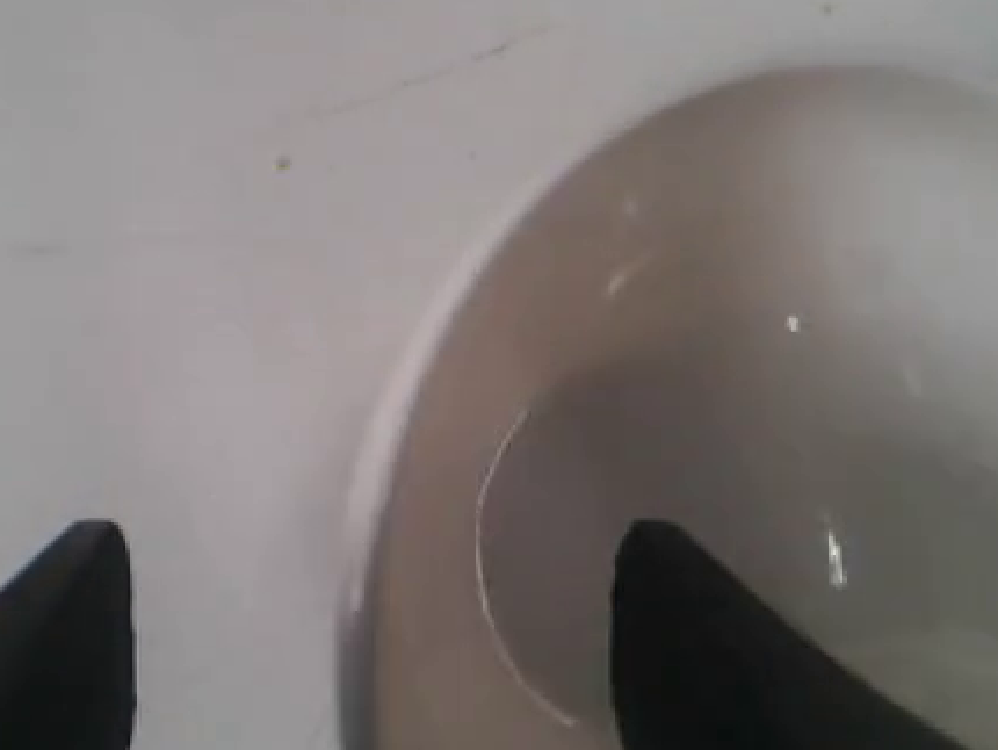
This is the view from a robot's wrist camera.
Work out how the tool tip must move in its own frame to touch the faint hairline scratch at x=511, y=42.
Right 2 centimetres, up 5 centimetres, forward 7 centimetres

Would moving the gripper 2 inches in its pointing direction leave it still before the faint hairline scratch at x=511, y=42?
Yes

